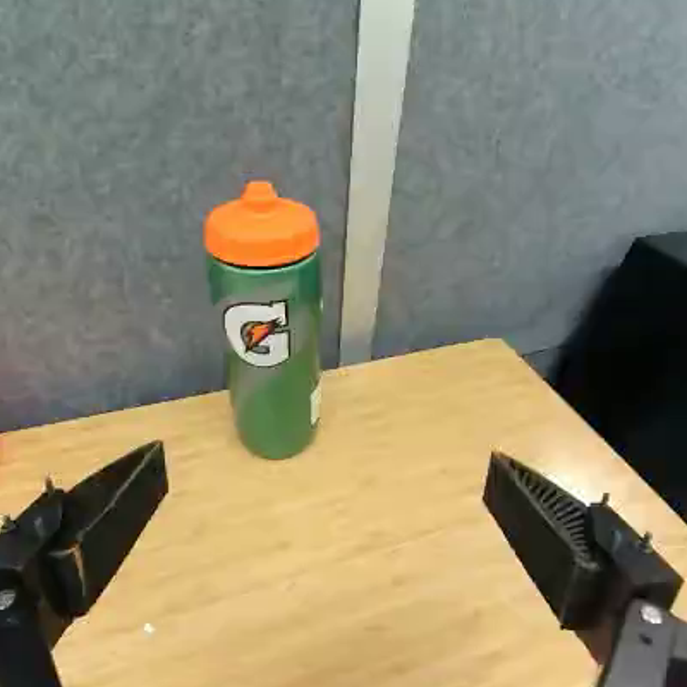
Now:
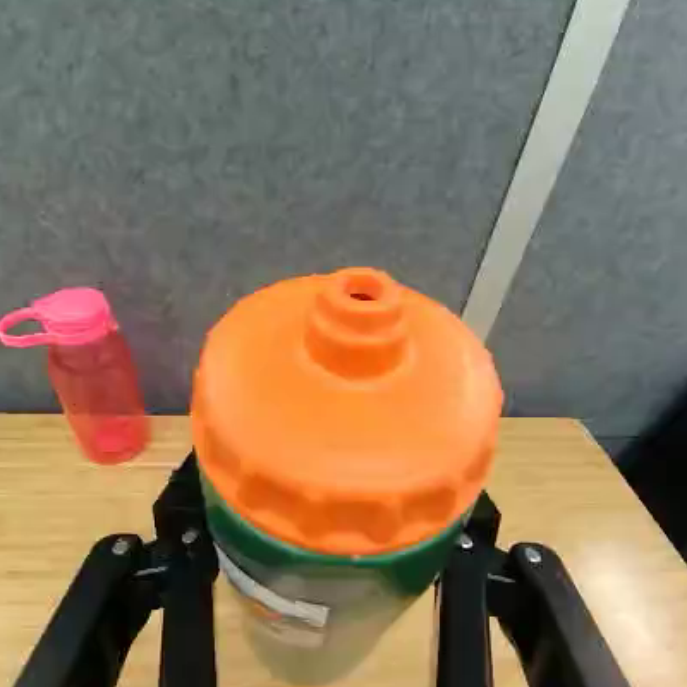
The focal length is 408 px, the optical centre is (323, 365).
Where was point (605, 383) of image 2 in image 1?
[520, 293]
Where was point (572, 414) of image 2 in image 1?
[492, 334]
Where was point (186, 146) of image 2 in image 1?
out of view
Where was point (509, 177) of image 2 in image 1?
[352, 51]
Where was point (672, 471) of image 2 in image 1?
[601, 372]
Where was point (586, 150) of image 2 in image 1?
[436, 3]
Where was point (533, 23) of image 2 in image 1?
out of view
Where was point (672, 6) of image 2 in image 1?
out of view
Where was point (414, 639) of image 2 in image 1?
[338, 628]
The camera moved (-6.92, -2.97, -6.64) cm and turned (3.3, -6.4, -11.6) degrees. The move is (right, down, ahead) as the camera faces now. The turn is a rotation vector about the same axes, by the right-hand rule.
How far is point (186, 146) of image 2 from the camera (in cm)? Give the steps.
Match in image 1: out of view, so can't triangulate
Estimated depth ~ 32.5 cm
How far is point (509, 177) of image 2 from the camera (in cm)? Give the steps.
Match in image 1: (352, 51)
Lens distortion: small
Without the rotation = (352, 51) rotated by (-3.3, 6.4, 11.6) degrees = (455, 97)
Shift in y = 97 - 177 = -80 px
Pixels from centre = 97 - 365 = -268 px
Depth = (focal length * move down - pixels from centre * move ahead) / shift = (408 * (-2.97) - (-268) * (-6.64)) / (-80) = (-1211.76 - 1779.52) / (-80) = -2991.28 / (-80) = 37.4 cm
